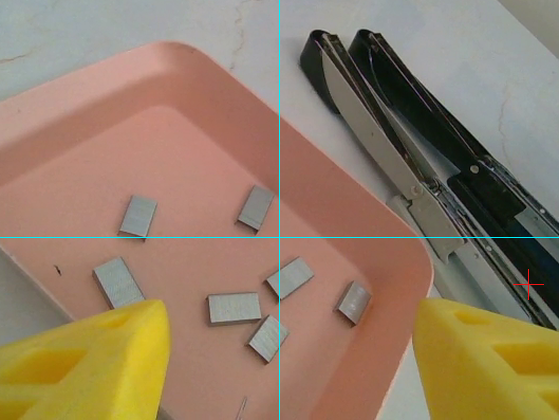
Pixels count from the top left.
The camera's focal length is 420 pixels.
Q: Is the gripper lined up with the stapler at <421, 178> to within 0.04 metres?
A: nope
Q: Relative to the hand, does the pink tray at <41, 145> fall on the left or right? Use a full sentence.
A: In the photo, the pink tray at <41, 145> is found to the left of the gripper.
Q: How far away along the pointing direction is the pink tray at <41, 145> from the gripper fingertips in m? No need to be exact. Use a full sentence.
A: Depth-wise, along the approach, the pink tray at <41, 145> lies in front of the fingers by 0.10 metres.
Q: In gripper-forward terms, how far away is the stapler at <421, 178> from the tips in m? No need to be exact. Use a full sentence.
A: Measured along the approach axis, the fingertips are short of the stapler at <421, 178> by 0.16 metres.
